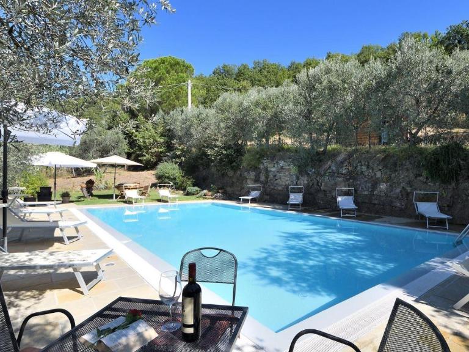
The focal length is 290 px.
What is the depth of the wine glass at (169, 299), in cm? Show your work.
Edges: (169, 270), (169, 332)
Real span ≈ 34.8 cm
Apparent span = 332 - 270 = 62 px
Distance = focal length · real span / apparent span = 290 · 34.8 / 62 = 162.8 cm
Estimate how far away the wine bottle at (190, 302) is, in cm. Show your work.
Edges: (191, 262), (191, 342)
Real span ≈ 39.1 cm
Apparent span = 342 - 262 = 80 px
Distance = focal length · real span / apparent span = 290 · 39.1 / 80 = 141.7 cm
